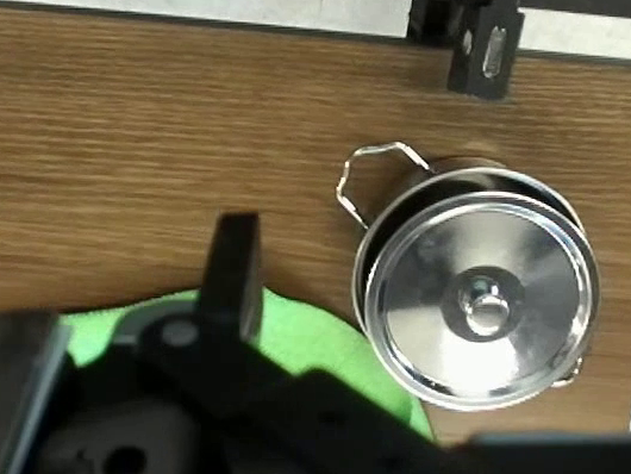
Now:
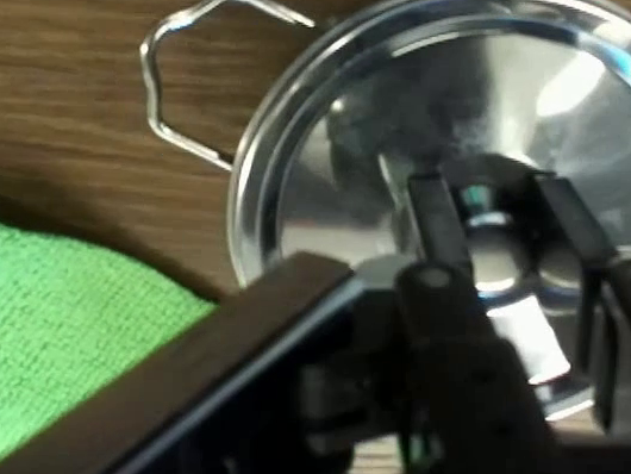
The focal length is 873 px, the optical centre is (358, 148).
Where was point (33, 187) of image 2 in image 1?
[283, 276]
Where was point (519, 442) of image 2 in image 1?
on the gripper
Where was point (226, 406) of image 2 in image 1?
on the gripper
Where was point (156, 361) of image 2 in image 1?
on the gripper
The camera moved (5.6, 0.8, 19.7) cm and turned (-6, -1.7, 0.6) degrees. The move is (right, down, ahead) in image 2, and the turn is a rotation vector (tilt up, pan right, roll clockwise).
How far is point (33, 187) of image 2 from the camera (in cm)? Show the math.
Match in image 1: (283, 276)
Lens distortion: small
With the camera's turn undone = (283, 276) rotated by (6, 1.7, -0.6) degrees = (311, 184)
Parallax in x = 311 − 33 = 278 px
Pixels from centre = 311 − 358 = -47 px
Depth = (focal length × move right − pixels from centre × move ahead) / parallax = (873 × 5.6 − (-47) × 19.7) / 278 = (4888.8 − (-925.9)) / 278 = 5814.7 / 278 = 20.9 cm
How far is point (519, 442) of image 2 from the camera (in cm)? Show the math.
Match in image 1: it moves with the camera, so can't triangulate
Estimated depth ≈ 8.7 cm
